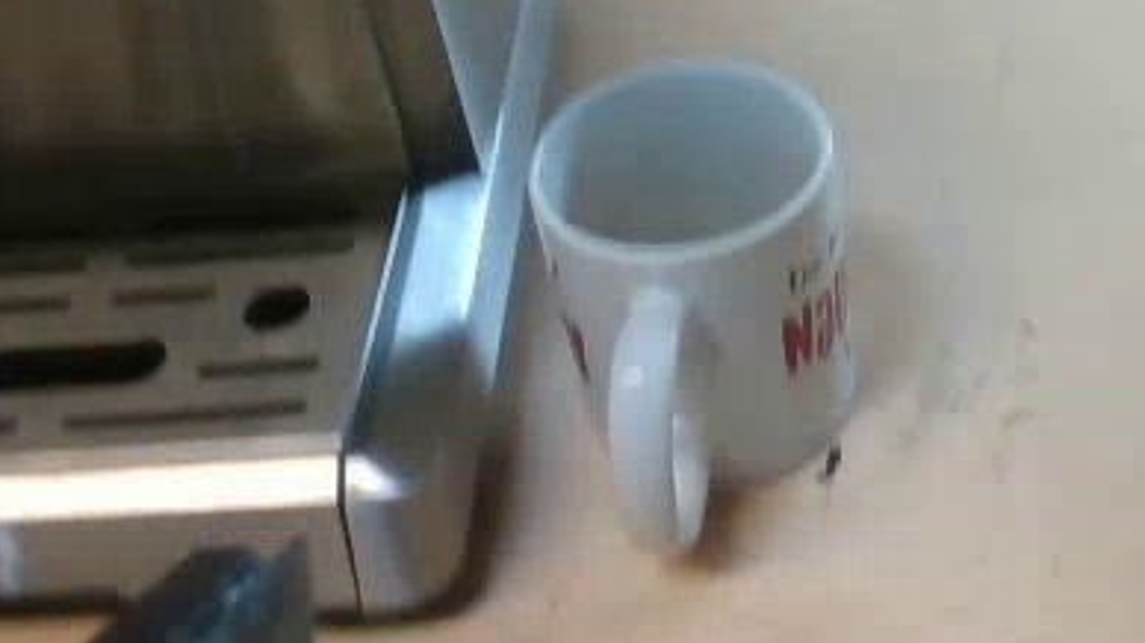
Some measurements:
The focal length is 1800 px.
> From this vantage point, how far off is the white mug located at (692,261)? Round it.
0.45m
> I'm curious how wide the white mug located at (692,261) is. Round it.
0.08m
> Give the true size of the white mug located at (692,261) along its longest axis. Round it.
0.12m
